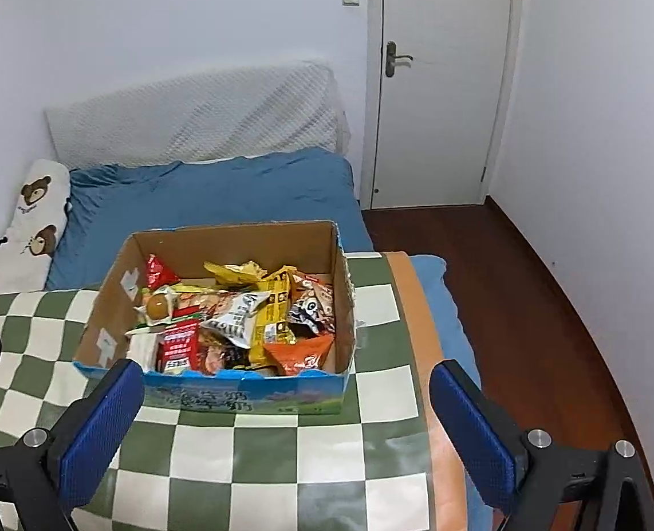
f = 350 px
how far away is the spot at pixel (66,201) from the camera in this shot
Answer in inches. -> Around 47.8 inches
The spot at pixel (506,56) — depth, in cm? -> Around 153.7 centimeters
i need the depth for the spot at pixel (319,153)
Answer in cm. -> Around 160.6 centimeters
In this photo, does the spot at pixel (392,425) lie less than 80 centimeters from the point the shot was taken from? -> Yes
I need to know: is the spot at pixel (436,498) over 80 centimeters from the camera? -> No
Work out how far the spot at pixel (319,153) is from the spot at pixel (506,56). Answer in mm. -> Around 1237 millimeters
